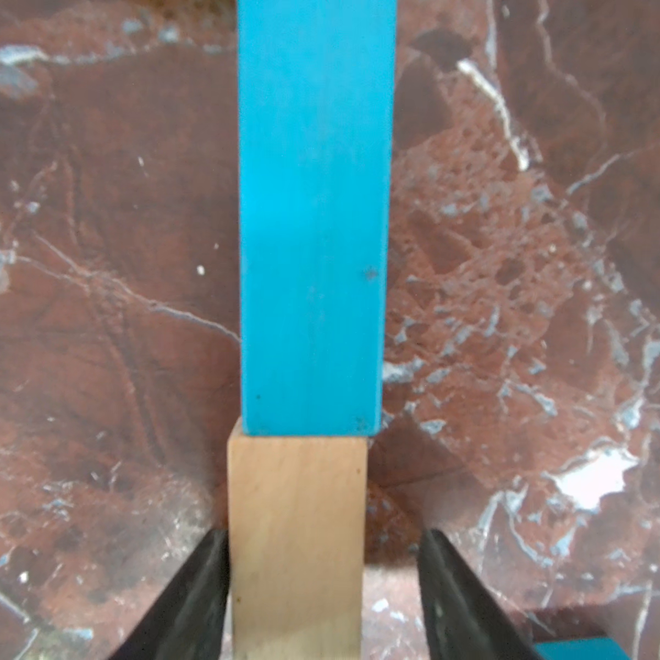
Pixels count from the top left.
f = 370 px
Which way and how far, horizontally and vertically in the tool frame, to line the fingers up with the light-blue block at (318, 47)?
0.002 m left, 0.101 m up
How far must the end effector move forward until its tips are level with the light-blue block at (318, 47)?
0.020 m
